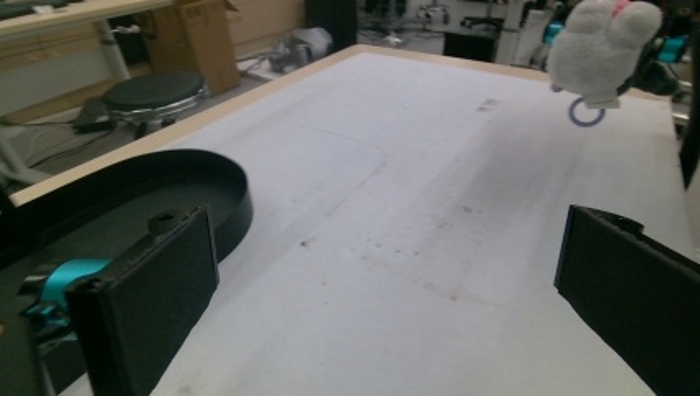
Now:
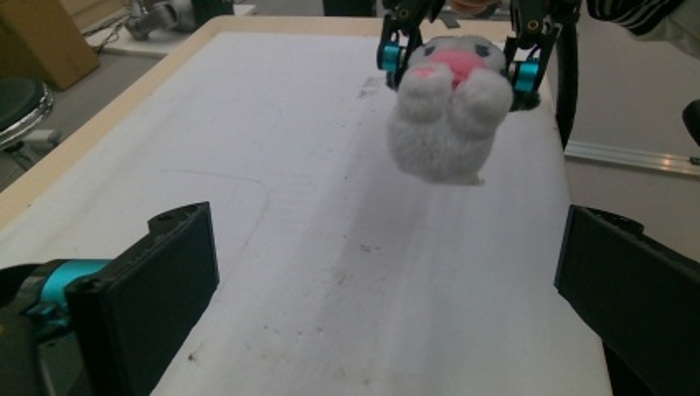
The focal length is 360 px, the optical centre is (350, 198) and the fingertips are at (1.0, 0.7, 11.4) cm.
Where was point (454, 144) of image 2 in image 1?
[606, 48]
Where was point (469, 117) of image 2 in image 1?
[623, 29]
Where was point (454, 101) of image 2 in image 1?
[613, 22]
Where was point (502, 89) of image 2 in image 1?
[654, 11]
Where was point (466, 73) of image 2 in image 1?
[624, 6]
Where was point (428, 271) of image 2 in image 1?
[527, 238]
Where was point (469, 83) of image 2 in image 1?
[627, 8]
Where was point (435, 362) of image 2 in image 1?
[522, 301]
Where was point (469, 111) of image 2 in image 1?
[624, 24]
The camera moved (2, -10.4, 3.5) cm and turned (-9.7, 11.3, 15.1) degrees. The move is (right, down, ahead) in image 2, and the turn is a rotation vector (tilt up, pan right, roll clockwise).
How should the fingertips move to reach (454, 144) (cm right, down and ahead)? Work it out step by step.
Same point in image 1: (606, 48)
Lens distortion: small
Corrected for the turn = (606, 48) rotated by (9.7, -11.3, -15.1) degrees = (478, -63)
Shift in y = -63 − 144 = -207 px
Pixels from centre = -63 − 198 = -261 px
Depth = (focal length × move down − pixels from centre × move ahead) ÷ shift = (360 × (-10.4) − (-261) × 3.5) ÷ (-207) = (-3744 − (-913.5)) ÷ (-207) = -2830.5 ÷ (-207) = 13.7 cm
Right of the camera = (x − centre x) × depth ÷ focal length = (454 − 350) × 13.7 ÷ 360 = 4.0 cm
Down from the camera = (y − centre y) × depth ÷ focal length = (144 − 198) × 13.7 ÷ 360 = -2.1 cm
Offset = (right, down, depth) − fingertips = (4.0, -2.1, 13.7) − (1.0, 0.7, 11.4) = (3.0, -2.8, 2.3) cm
Would the fingertips close on that exact spot? no
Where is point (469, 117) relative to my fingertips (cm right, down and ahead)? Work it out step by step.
Same point in image 1: (623, 29)
Lens distortion: small
Corrected for the turn = (623, 29) rotated by (9.7, -11.3, -15.1) degrees = (489, -86)
Shift in y = -86 − 117 = -203 px
Pixels from centre = -86 − 198 = -284 px
Depth = (focal length × move down − pixels from centre × move ahead) ÷ shift = (360 × (-10.4) − (-284) × 3.5) ÷ (-203) = (-3744 − (-994)) ÷ (-203) = -2750 ÷ (-203) = 13.5 cm
Right of the camera = (x − centre x) × depth ÷ focal length = (469 − 350) × 13.5 ÷ 360 = 4.5 cm
Down from the camera = (y − centre y) × depth ÷ focal length = (117 − 198) × 13.5 ÷ 360 = -3.0 cm
Offset = (right, down, depth) − fingertips = (4.5, -3.0, 13.5) − (1.0, 0.7, 11.4) = (3.5, -3.7, 2.1) cm
Would the fingertips close on that exact spot? no
